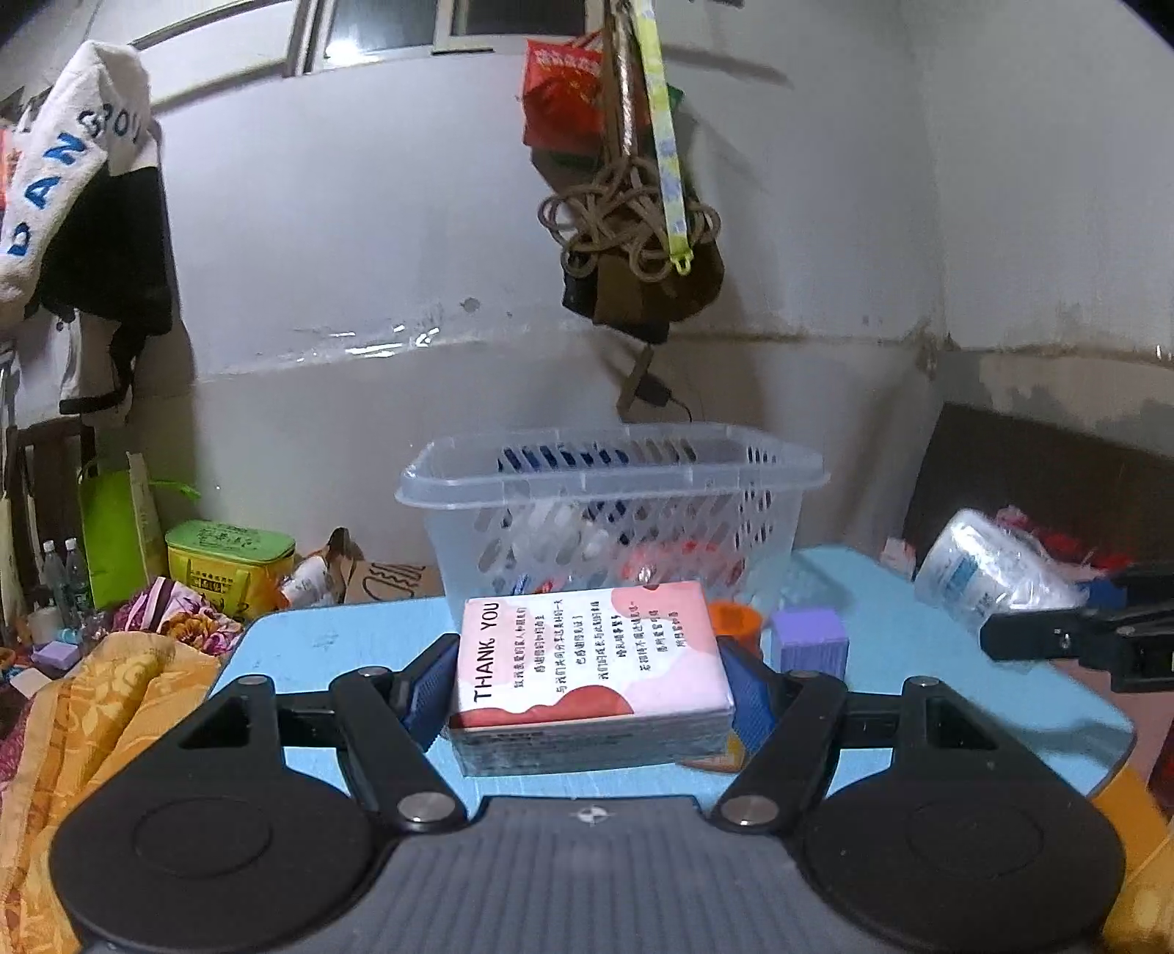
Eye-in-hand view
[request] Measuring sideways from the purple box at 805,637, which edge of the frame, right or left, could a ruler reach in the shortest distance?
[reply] right
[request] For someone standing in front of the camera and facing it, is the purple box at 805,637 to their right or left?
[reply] left
